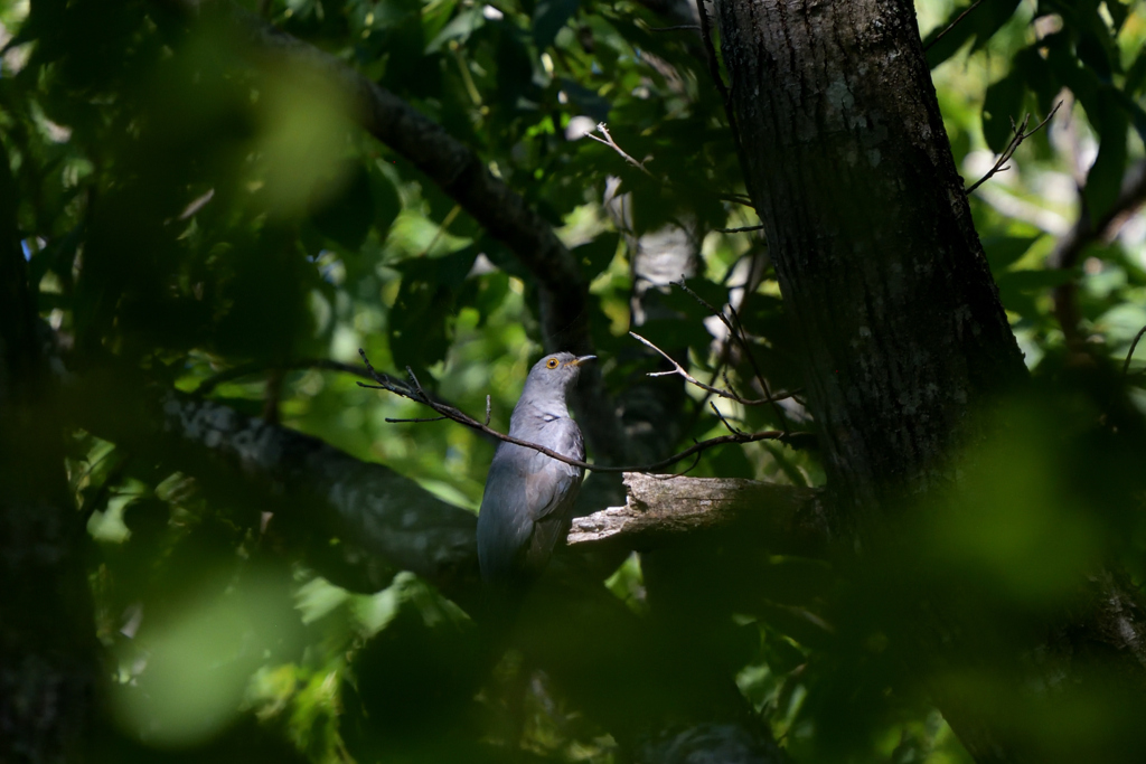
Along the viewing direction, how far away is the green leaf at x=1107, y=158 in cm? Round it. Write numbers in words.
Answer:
Ninety-eight centimetres.
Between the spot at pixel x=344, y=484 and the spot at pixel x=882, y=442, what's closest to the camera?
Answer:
The spot at pixel x=882, y=442.
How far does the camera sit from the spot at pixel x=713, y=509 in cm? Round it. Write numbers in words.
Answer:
Eighty-three centimetres.
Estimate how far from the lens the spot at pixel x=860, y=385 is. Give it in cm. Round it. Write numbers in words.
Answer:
Seventy-seven centimetres.
